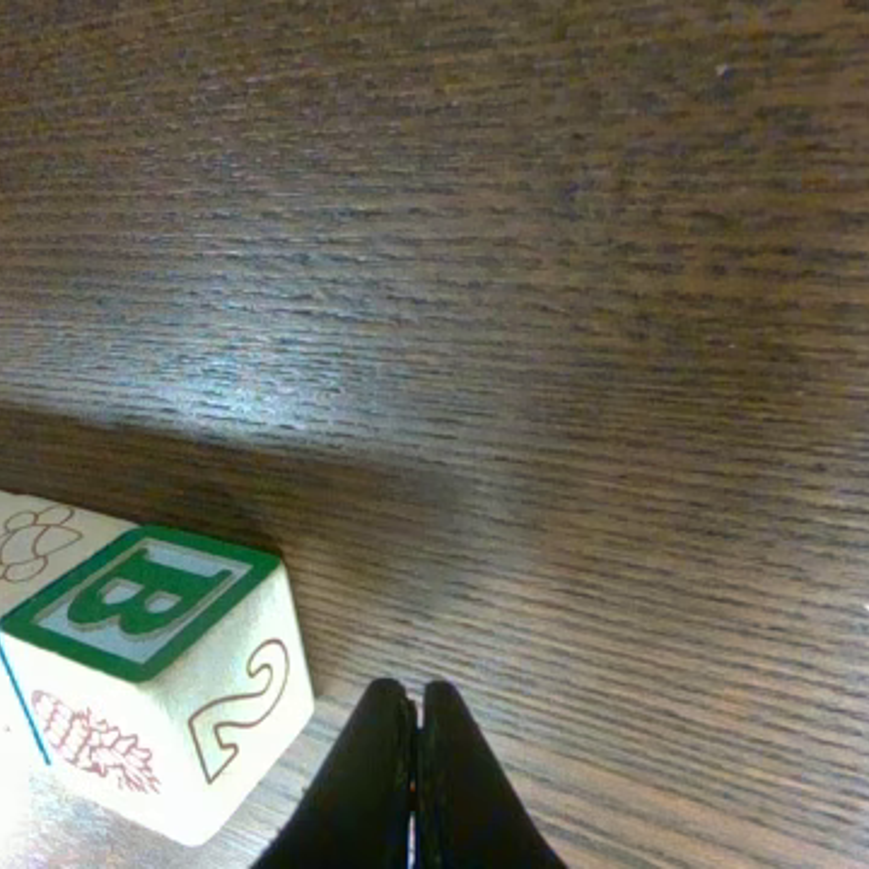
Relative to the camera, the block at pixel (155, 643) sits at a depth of 10.3 cm.
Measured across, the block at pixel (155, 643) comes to 4.1 cm.
